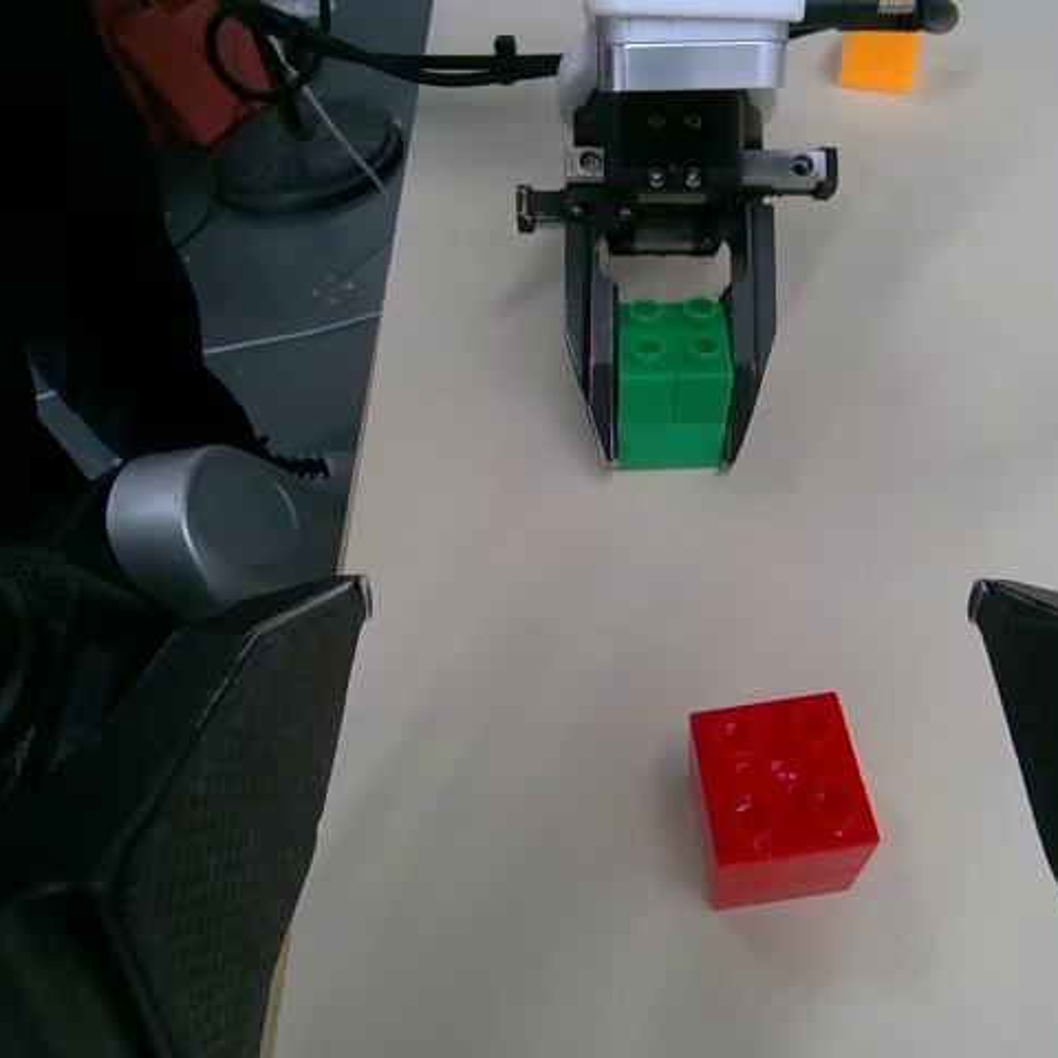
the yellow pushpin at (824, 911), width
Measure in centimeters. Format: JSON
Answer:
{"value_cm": null}
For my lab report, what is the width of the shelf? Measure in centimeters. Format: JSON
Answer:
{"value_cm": null}
gripper aperture needed for the red cube at (785, 796)? Measure in centimeters. Format: JSON
Answer:
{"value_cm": 3.0}
Edge to edge, how wide is the green cube? Measure in centimeters. Format: JSON
Answer:
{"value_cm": 2.9}
